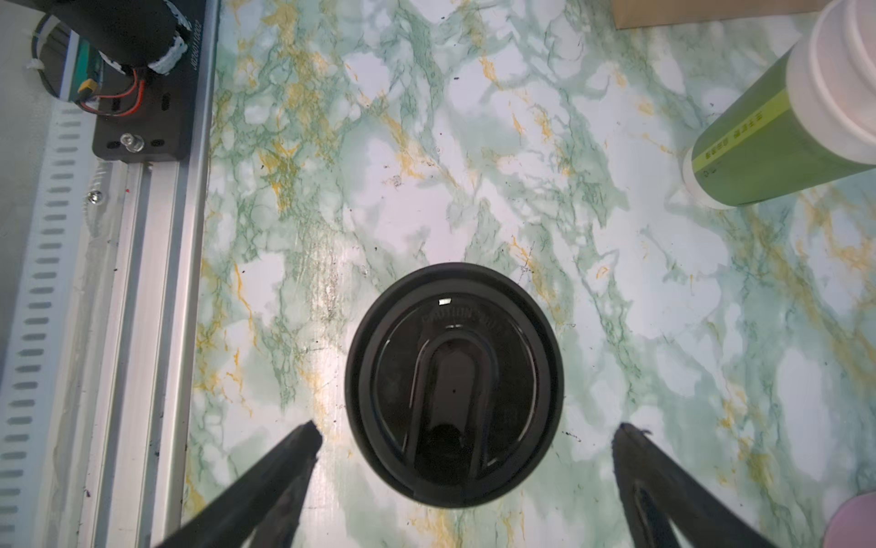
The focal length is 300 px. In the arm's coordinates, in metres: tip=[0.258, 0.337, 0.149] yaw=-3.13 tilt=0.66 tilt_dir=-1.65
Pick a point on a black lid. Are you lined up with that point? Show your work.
Black lid: pixel (454, 366)
Spot straight below the gripper: (454, 428)
Gap right in the image ≈ 0.000 m
Gap up in the image ≈ 0.020 m
Image right, in the arm's axes = (cos(yaw), sin(yaw)) = (cos(-3.13), sin(-3.13)) = (-1.000, -0.012)
Image up, in the arm's axes = (-sin(yaw), cos(yaw)) = (0.012, -1.000)
Move = gap right * image right + gap up * image up = 0.000 * (-1.000, -0.012) + 0.020 * (0.012, -1.000) = (0.000, -0.020) m
New position = tip + move = (0.258, 0.337) + (0.000, -0.020) = (0.258, 0.317) m
Length of the move = sqrt(0.000^2 + (-0.020)^2) = 0.02000 m
Lined up (within 0.02 m)? 0.02000 >= 0.02, so no
